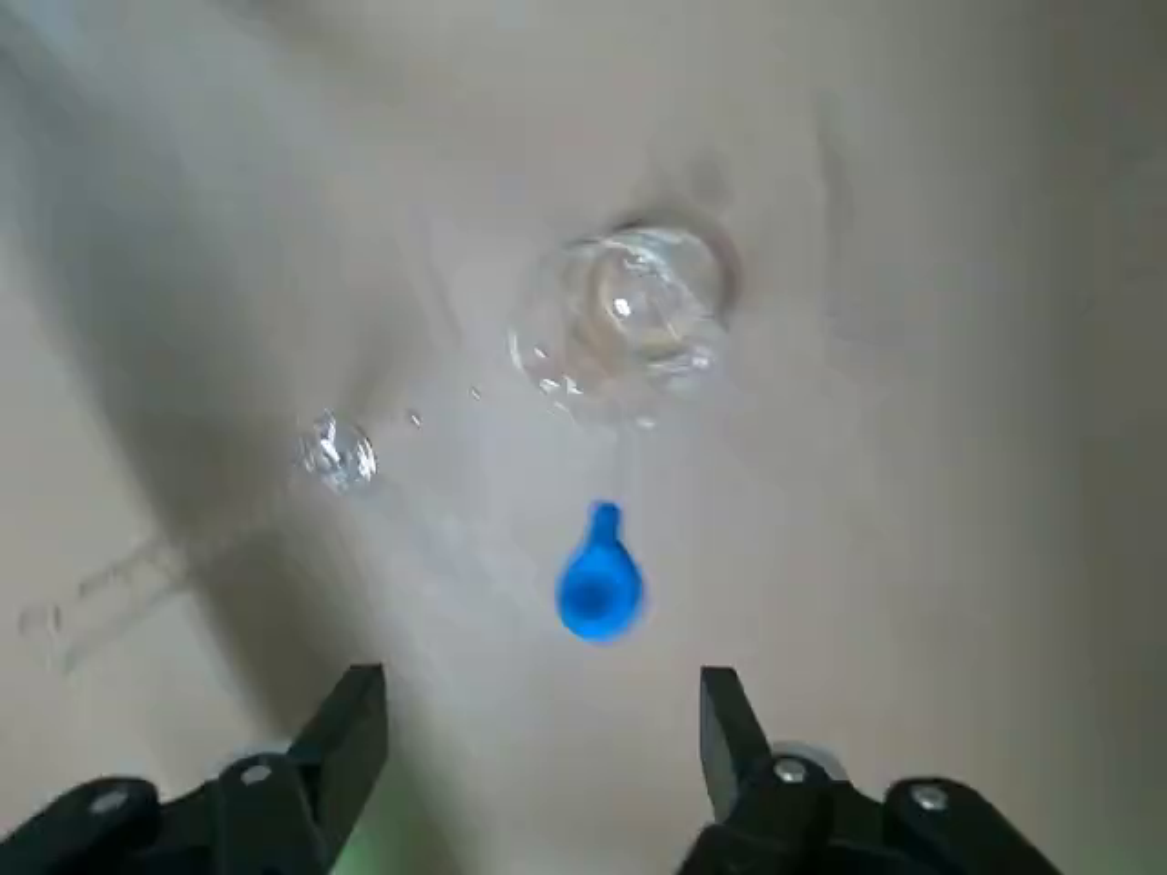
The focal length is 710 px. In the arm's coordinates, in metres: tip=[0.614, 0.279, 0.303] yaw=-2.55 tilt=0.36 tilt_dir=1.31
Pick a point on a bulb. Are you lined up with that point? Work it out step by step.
Bulb: pixel (600, 584)
Going straight down, the gripper lands at: (707, 368)
Gap right in the image ~ -0.010 m
Gap up in the image ~ -0.025 m
Image right, in the arm's axes = (cos(yaw), sin(yaw)) = (cos(-2.55), sin(-2.55)) = (-0.830, -0.558)
Image up, in the arm's axes = (-sin(yaw), cos(yaw)) = (0.558, -0.830)
Move = gap right * image right + gap up * image up = -0.010 * (-0.830, -0.558) + (-0.025) * (0.558, -0.830) = (-0.006, 0.026) m
New position = tip + move = (0.614, 0.279) + (-0.006, 0.026) = (0.608, 0.305) m
Length of the move = sqrt((-0.006)**2 + 0.026**2) = 0.027 m
Lined up (within 0.02 m)? 0.027 >= 0.02, so no
